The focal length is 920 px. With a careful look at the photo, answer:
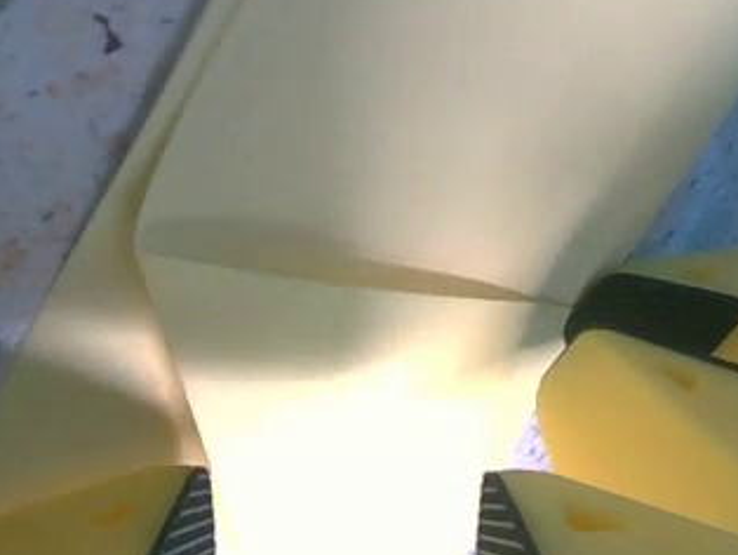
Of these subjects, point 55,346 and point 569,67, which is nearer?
point 55,346

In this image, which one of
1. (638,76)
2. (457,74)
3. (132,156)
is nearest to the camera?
(132,156)

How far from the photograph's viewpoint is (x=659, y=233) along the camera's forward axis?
5.99 inches

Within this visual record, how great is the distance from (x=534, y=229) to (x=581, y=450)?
0.029 metres

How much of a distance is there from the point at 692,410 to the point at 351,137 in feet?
0.181

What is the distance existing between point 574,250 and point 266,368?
5.5 cm

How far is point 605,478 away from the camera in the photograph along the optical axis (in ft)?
0.391

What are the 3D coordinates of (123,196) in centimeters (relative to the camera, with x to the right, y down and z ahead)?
(-1.9, -0.6, 7.2)

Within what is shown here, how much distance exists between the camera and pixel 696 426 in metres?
0.108

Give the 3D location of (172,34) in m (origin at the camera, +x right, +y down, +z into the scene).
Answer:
(-0.015, -0.018, 0.066)

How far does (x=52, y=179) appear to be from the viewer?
0.066m

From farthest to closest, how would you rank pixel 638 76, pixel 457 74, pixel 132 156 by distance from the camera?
pixel 638 76
pixel 457 74
pixel 132 156

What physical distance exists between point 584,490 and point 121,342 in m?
0.043

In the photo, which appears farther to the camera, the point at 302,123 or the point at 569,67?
the point at 569,67

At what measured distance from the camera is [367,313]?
0.344 feet

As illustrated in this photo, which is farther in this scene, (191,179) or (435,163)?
(435,163)

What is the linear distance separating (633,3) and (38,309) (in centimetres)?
7.6

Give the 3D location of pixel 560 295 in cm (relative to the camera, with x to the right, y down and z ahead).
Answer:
(2.8, 0.2, 13.8)

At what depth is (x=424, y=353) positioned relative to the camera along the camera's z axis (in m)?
0.119

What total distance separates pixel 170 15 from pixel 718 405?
0.267 feet

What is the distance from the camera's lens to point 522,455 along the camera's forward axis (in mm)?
164

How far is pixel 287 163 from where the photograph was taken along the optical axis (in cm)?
8.3

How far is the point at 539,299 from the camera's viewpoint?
0.438ft
